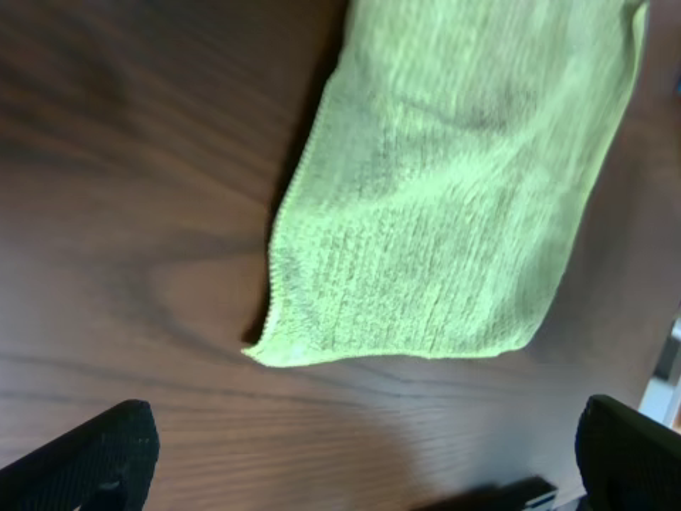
When the spot at (x=511, y=335) and the spot at (x=298, y=215) are compared by camera distance, the farther is the spot at (x=511, y=335).
The camera sees the spot at (x=256, y=249) at a depth of 21 centimeters.
From the lens, the spot at (x=473, y=50) is about 27 centimeters away.
The estimated depth of the spot at (x=231, y=77) from the camera is 19 centimeters.
As the crow flies, the spot at (x=231, y=77) to the spot at (x=473, y=50) is 15 centimeters.
The depth of the spot at (x=205, y=250) is 20 centimeters.
The camera is separated from the spot at (x=178, y=117) by 18 centimeters.
